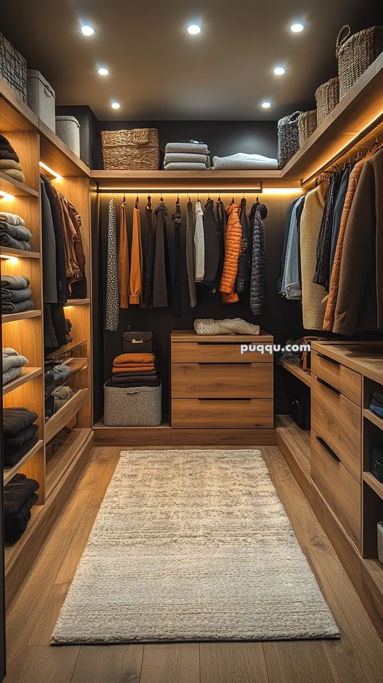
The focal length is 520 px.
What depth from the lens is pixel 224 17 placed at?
2.66 m

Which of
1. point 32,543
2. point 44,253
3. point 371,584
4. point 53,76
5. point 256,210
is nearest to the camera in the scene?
point 371,584

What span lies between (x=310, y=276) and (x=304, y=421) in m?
1.29

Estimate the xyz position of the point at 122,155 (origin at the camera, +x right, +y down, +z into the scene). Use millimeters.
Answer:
(-536, -1451, 4082)

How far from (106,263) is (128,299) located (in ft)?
1.42

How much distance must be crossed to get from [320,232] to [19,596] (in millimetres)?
2304

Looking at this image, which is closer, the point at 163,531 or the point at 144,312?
the point at 163,531

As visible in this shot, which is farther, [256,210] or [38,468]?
[256,210]

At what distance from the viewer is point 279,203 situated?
14.7 feet

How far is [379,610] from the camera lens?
1819 millimetres

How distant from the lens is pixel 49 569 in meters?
2.28

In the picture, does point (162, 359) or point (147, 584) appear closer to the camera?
point (147, 584)

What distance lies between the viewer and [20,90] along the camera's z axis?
2559 millimetres

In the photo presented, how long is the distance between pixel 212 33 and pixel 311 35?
0.55m

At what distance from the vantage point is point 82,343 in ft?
12.9

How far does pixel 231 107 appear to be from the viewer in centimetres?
404

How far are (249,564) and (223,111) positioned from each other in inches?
132

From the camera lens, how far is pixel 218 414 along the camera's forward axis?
411cm

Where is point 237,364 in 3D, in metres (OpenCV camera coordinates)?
(0.36, 0.18, 4.07)

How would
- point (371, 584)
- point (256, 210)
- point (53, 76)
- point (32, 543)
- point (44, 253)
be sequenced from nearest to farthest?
point (371, 584), point (32, 543), point (44, 253), point (53, 76), point (256, 210)

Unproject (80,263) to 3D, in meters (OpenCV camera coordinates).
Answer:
(-0.76, -0.54, 3.60)

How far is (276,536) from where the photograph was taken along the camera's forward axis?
252 cm

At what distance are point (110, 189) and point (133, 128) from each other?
555mm
